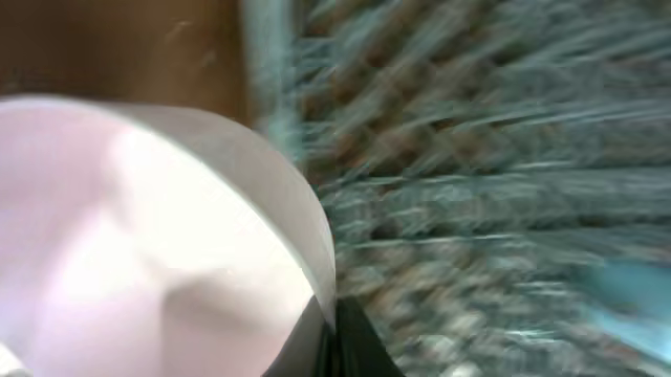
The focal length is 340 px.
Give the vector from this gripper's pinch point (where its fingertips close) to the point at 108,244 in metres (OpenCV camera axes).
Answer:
(-0.105, -0.008, 0.064)

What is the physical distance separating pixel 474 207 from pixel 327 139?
149mm

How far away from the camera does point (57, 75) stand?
0.279 meters

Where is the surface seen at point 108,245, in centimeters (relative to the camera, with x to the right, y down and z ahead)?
(-10.5, 2.7, 15.8)

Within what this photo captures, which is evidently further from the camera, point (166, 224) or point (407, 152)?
point (407, 152)

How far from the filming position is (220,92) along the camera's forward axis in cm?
29.0

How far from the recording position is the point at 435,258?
320mm

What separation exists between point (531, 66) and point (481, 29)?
5.4cm

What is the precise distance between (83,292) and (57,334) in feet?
0.059

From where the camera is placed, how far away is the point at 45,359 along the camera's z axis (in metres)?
0.131

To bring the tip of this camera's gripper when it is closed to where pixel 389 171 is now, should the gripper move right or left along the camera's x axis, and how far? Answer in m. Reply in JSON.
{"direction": "right", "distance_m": 0.051}

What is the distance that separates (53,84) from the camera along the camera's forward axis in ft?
0.918

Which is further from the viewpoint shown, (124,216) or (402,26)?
(402,26)

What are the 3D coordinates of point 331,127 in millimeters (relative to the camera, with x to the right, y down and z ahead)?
(-1, -53, 298)

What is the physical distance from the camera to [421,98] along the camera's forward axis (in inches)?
11.69

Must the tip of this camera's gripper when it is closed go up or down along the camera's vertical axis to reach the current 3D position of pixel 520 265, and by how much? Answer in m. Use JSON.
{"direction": "down", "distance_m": 0.039}

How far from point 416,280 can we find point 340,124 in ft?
0.535

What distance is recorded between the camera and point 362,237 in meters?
0.314

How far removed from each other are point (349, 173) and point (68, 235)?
20.6 cm

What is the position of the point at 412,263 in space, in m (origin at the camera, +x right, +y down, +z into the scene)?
(0.075, 0.071, 0.320)

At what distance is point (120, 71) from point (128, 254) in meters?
0.195

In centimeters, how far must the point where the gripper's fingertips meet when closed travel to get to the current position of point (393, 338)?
27.2

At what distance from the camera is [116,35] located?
0.277m

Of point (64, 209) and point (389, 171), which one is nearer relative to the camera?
point (64, 209)

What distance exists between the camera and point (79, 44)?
10.88 inches
